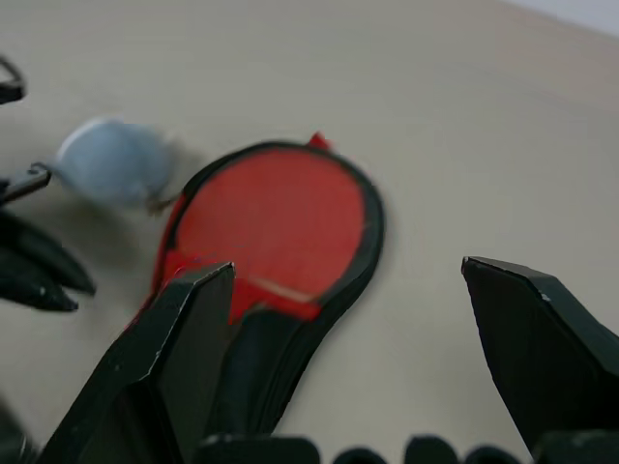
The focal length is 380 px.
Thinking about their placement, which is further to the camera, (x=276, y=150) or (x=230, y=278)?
(x=276, y=150)

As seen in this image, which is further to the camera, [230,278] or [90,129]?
[90,129]

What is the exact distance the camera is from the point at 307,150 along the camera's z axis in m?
0.348

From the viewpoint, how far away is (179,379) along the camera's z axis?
0.064m

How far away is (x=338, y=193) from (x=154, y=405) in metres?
0.275

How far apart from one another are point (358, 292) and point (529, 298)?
0.671ft

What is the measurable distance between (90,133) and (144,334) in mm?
275

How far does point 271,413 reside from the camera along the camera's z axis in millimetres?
234

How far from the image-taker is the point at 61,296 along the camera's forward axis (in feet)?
0.686

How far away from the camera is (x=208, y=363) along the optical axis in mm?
79

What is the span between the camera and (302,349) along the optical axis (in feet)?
0.833

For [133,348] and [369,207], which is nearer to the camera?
[133,348]

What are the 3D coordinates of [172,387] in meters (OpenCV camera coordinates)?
(-0.021, 0.025, 0.062)

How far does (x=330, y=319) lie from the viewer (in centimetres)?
26.4

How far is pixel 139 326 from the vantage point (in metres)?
0.065

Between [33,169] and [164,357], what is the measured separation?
0.288m

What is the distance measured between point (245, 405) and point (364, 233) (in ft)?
0.493

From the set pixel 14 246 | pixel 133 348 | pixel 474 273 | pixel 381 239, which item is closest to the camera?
pixel 133 348

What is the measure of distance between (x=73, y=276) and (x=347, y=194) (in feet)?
0.680

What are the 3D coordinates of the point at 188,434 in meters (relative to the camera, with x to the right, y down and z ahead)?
(-0.020, 0.035, 0.066)

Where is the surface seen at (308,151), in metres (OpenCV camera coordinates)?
(0.003, -0.074, 0.348)

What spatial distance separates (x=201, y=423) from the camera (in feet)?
0.238

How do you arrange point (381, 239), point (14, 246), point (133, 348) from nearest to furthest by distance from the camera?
point (133, 348), point (14, 246), point (381, 239)
